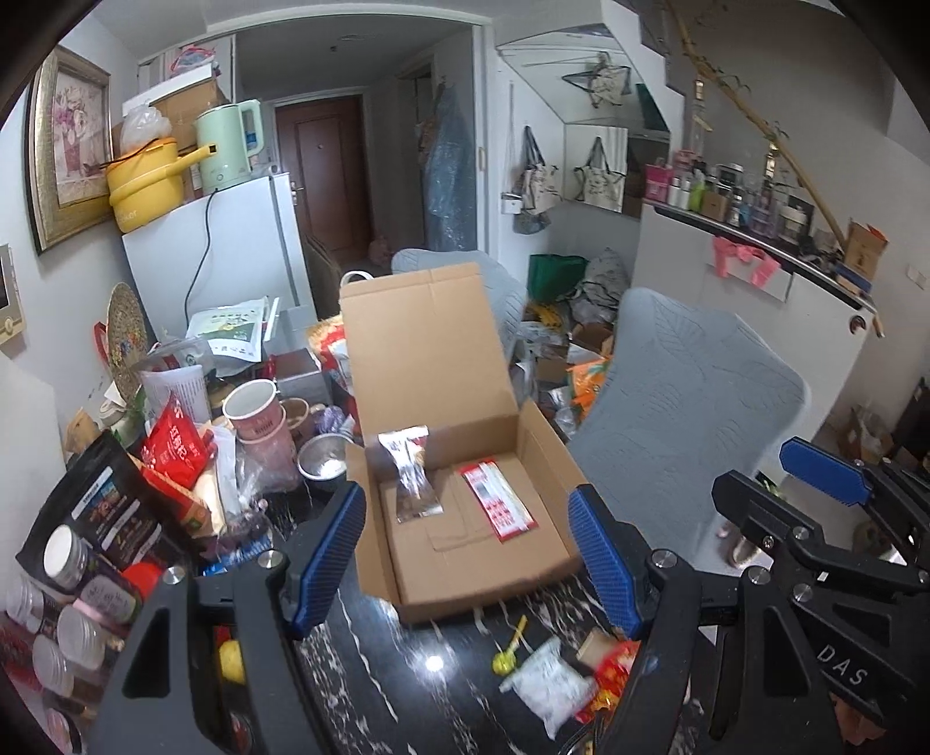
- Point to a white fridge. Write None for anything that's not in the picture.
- [214, 255]
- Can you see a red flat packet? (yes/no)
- Yes
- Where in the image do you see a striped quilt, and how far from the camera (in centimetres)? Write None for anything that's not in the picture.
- None
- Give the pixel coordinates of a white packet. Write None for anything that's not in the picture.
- [550, 691]
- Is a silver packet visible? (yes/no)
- Yes
